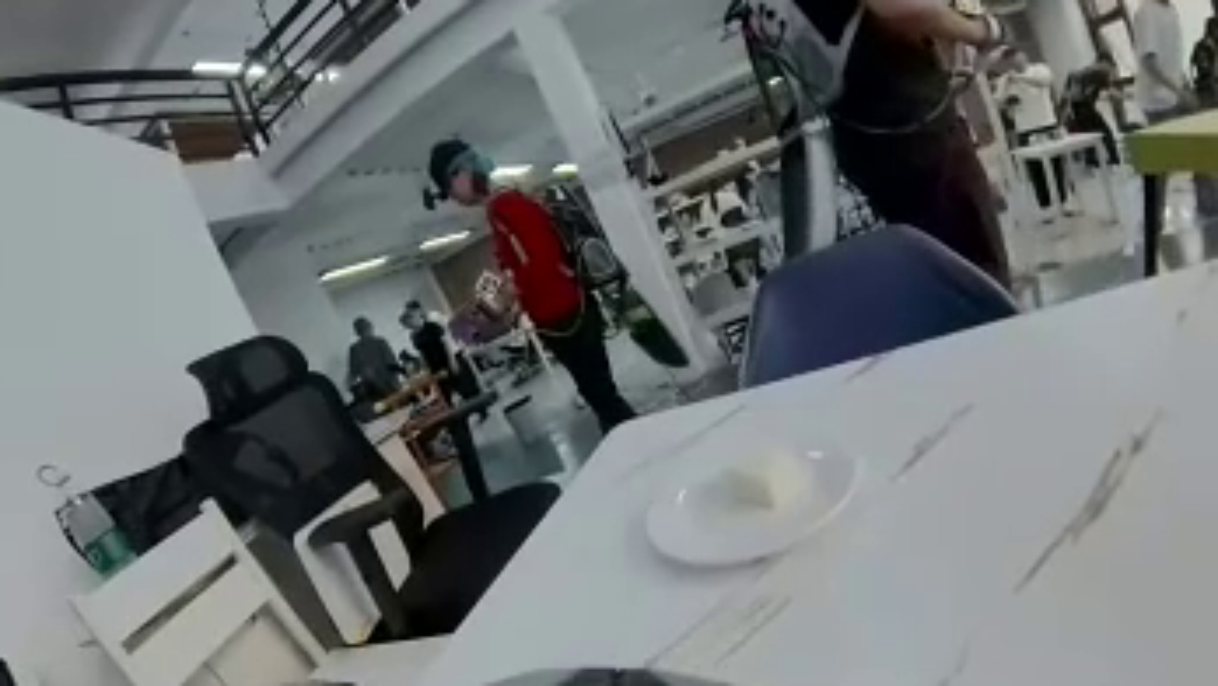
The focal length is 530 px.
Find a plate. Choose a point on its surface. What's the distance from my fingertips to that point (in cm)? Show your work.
Where the fingertips would meet: pixel (585, 650), depth ≈ 10.7 cm
Plate: pixel (698, 523), depth ≈ 34.8 cm
Forward = object depth - fingertip depth = 34.8 - 10.7 = 24.1 cm
Right of the fingertips ≈ 6.1 cm
Down from the fingertips ≈ 2.9 cm
Straight-line distance = √(forward² + right² + down²) = √(24.1² + 6.1² + 2.9²) = 25.0 cm
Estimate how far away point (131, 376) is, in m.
1.167
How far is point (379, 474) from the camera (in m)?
1.340
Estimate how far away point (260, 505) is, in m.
1.000
